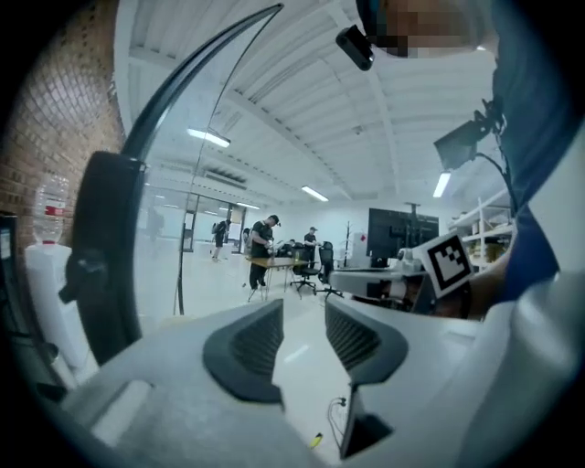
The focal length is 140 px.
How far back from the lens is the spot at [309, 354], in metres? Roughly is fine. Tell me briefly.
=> It's about 1.0 metres away.
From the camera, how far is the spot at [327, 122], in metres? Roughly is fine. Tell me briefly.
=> It's roughly 1.5 metres from the lens.
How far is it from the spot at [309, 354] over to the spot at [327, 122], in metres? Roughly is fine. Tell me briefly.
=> Around 2.6 metres, point to point.
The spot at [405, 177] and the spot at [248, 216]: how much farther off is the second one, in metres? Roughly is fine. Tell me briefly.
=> Something like 2.4 metres.
